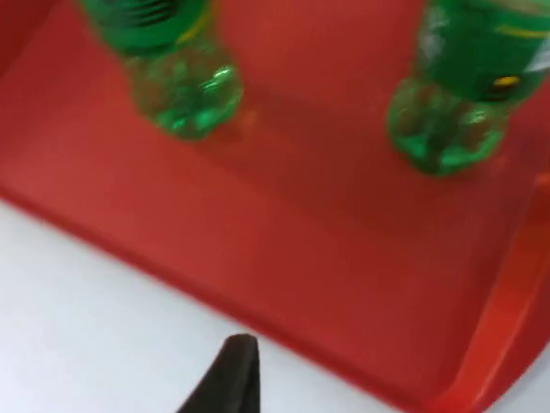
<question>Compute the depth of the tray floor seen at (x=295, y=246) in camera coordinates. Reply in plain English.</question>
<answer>Its depth is about 32.5 centimeters.</answer>
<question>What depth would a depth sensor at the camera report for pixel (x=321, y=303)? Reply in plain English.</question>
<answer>Close to 31.4 centimeters.</answer>
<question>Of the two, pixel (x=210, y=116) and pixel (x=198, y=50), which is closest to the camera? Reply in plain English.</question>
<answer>I'd say pixel (x=198, y=50).</answer>
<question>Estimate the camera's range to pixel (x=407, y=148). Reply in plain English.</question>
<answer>32.5 centimeters or so.</answer>
